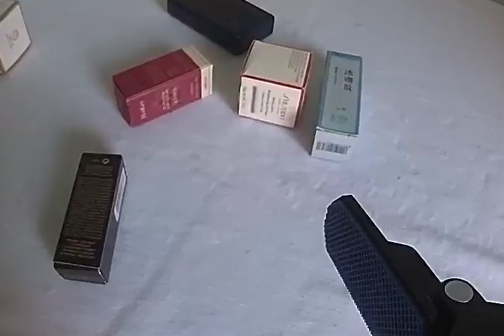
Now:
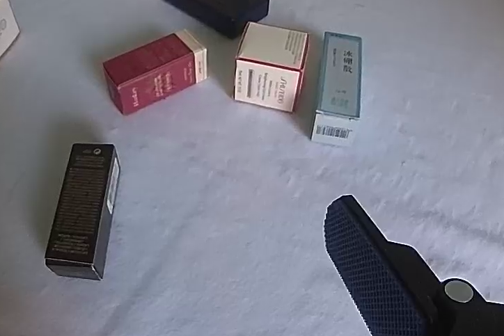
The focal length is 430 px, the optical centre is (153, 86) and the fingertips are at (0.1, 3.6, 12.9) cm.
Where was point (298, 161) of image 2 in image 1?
[298, 174]
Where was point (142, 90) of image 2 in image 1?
[149, 103]
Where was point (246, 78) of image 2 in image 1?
[250, 95]
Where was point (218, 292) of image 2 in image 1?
[218, 296]
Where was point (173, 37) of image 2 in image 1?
[180, 53]
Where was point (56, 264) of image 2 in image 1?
[63, 268]
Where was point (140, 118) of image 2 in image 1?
[146, 130]
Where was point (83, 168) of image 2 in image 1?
[91, 177]
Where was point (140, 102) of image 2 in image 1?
[148, 115]
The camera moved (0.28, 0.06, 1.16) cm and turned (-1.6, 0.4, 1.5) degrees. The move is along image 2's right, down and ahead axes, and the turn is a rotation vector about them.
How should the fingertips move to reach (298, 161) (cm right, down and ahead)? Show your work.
Match in image 1: (298, 174)
Lens distortion: small
Corrected for the turn = (298, 174) rotated by (1.6, -0.4, -1.5) degrees = (296, 158)
Parallax in y = 158 - 161 = -3 px, too small to triangulate
Estimated depth ≈ 25.2 cm
Right of the camera ≈ 9.0 cm
Down from the camera ≈ 4.6 cm
From the fingertips = (right, down, depth) - fingertips = (9.0, 4.6, 25.2) - (0.1, 3.6, 12.9) = (8.9, 1.0, 12.3) cm
Would the fingertips close on that exact spot? no
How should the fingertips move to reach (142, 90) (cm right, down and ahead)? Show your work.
Match in image 1: (149, 103)
Lens distortion: small
Corrected for the turn = (149, 103) rotated by (1.6, -0.4, -1.5) degrees = (146, 91)
Parallax in x = 146 - 142 = 4 px, too small to triangulate
Estimated depth ≈ 28.5 cm
Right of the camera = (x - centre x) × depth / focal length = (142 - 153) × 28.5 / 430 = -0.7 cm
Down from the camera = (y - centre y) × depth / focal length = (90 - 86) × 28.5 / 430 = 0.3 cm
From the fingertips = (right, down, depth) - fingertips = (-0.7, 0.3, 28.5) - (0.1, 3.6, 12.9) = (-0.8, -3.3, 15.6) cm
Would the fingertips close on that exact spot? no
